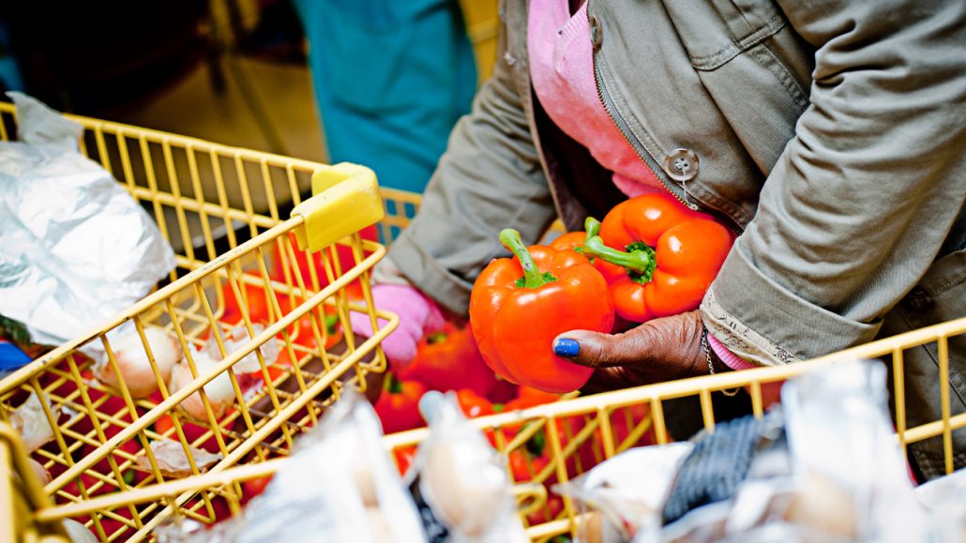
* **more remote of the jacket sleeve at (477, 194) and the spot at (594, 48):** The jacket sleeve at (477, 194)
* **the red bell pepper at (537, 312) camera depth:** 90 centimeters
